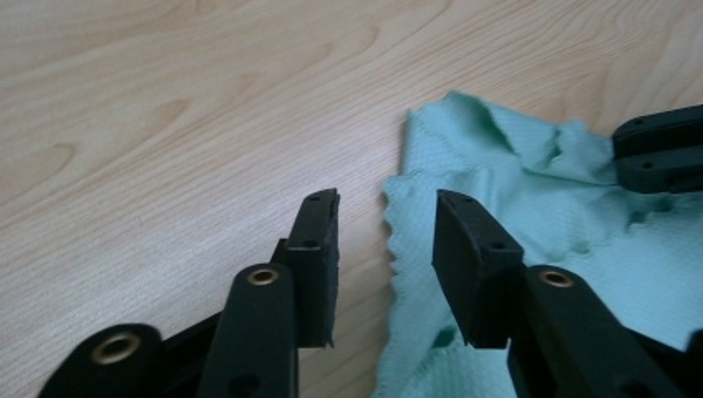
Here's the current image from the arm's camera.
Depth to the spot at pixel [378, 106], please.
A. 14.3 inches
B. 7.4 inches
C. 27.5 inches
B.
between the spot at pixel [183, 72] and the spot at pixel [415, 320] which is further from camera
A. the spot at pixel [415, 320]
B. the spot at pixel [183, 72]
B.
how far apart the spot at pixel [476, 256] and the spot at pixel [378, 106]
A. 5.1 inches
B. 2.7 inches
A.
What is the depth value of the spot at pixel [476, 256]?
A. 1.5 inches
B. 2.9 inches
B.
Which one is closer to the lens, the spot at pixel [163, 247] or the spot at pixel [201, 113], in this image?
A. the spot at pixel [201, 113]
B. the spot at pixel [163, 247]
B.
